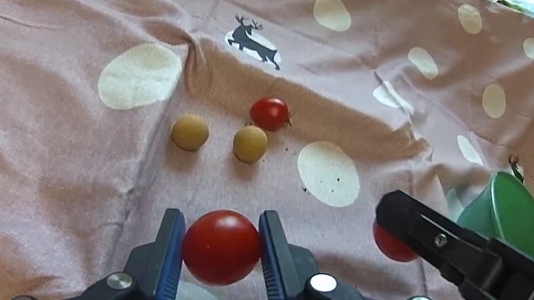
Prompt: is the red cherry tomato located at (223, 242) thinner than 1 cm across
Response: No

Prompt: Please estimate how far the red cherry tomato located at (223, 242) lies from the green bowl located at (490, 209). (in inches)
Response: 10.4 in

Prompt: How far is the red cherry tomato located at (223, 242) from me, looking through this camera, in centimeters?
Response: 10.6 cm

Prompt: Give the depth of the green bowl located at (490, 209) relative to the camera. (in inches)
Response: 8.6 in

